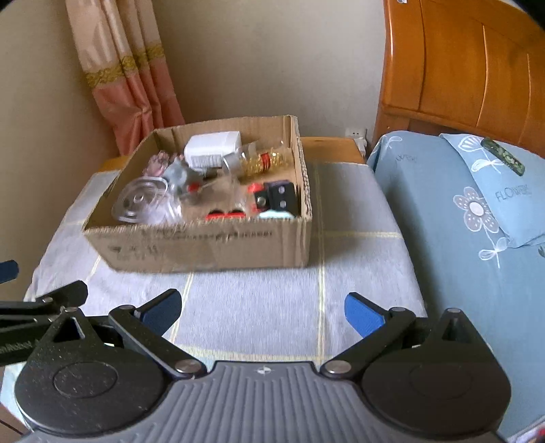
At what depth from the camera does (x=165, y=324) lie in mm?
105

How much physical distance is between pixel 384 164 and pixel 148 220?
666 mm

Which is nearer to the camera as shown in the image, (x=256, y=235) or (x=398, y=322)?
(x=398, y=322)

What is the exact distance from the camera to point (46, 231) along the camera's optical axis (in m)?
0.49

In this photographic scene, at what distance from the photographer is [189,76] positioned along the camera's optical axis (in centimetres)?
80.3

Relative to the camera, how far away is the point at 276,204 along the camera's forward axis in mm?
278

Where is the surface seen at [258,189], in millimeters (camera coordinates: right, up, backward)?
(-5, 48, -279)

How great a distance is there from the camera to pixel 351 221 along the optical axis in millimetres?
318

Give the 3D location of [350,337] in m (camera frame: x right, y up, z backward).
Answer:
(0.084, -0.100, -0.221)

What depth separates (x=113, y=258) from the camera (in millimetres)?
265

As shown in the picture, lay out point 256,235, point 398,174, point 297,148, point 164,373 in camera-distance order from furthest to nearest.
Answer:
1. point 398,174
2. point 297,148
3. point 256,235
4. point 164,373

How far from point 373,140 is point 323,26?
445 millimetres

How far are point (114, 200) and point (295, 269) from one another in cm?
24.8

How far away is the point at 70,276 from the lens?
28.6 cm

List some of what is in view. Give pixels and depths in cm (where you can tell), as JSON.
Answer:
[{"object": "white box", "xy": [212, 147], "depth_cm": 36.9}, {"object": "cloth", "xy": [259, 306], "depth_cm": 25.2}, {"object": "open cardboard box", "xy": [203, 249], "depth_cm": 24.7}, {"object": "clear glass dome", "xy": [143, 203]}, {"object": "wooden headboard", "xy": [469, 64]}]

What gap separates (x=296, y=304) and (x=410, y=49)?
2.467 ft

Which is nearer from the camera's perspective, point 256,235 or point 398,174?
point 256,235

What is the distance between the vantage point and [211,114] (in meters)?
0.93
